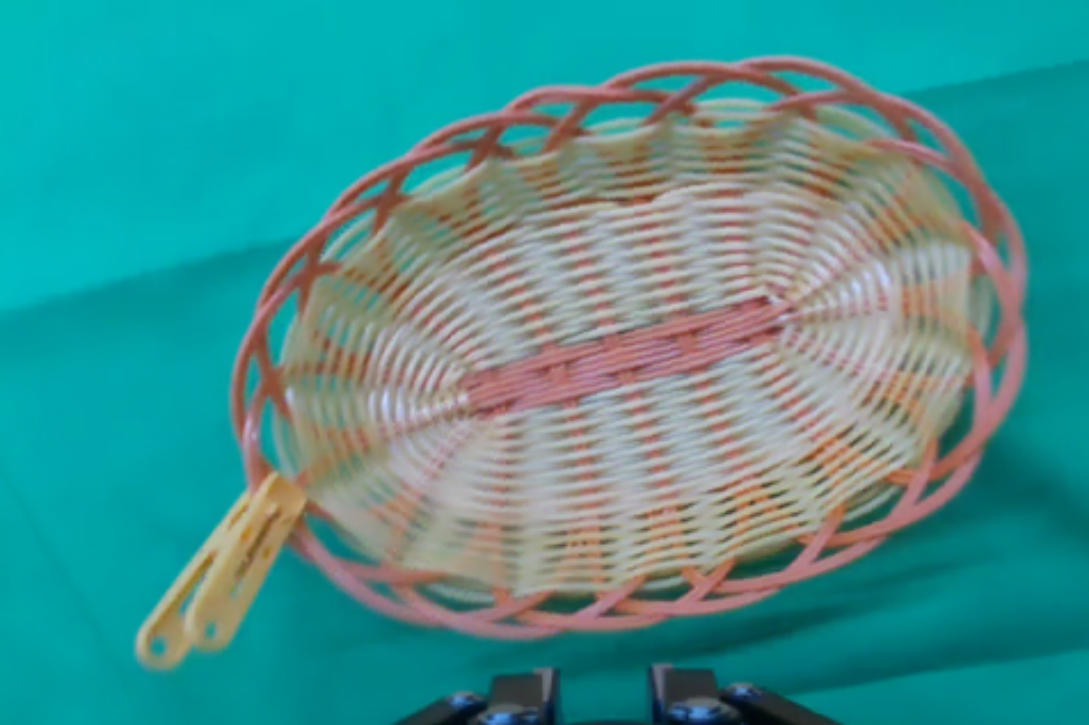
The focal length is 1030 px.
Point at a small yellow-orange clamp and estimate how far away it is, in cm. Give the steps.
Pixel: (220, 575)
Edge pixels: (158, 669), (294, 488)
Size in pixels = sqrt((294 - 158)^2 + (669 - 488)^2) = 226 px
Real size: about 5.7 cm
Distance from the camera = focal length * real size / size in pixels = 1030 * 5.7 / 226 = 26.0 cm
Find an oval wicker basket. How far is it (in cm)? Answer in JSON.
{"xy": [639, 344], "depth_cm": 31.3}
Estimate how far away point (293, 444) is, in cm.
30.1
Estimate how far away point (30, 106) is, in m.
0.33
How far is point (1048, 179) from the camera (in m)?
0.30
